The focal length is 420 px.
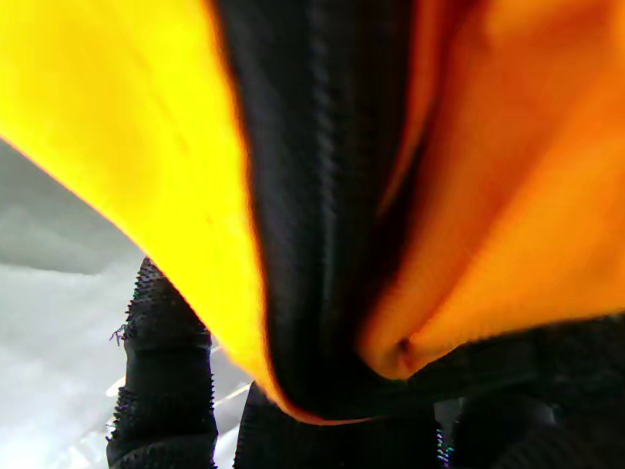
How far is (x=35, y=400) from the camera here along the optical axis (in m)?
0.547

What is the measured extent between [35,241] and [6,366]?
14.4cm

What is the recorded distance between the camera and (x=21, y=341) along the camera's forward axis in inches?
20.52

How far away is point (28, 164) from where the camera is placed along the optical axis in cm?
49.8

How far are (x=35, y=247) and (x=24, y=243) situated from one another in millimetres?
12

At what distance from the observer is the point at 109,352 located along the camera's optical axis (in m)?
0.585

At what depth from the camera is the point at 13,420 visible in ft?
1.767

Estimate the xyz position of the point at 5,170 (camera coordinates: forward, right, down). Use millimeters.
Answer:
(488, -320, -67)

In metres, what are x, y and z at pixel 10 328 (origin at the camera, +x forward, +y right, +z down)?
(0.512, -0.329, 0.103)

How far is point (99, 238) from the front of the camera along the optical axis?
54.1 cm

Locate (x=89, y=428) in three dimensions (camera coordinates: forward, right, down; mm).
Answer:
(593, -286, 252)

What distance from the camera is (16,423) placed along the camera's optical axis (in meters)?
0.540

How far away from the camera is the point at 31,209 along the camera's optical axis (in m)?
0.502

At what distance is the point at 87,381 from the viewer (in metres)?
0.578
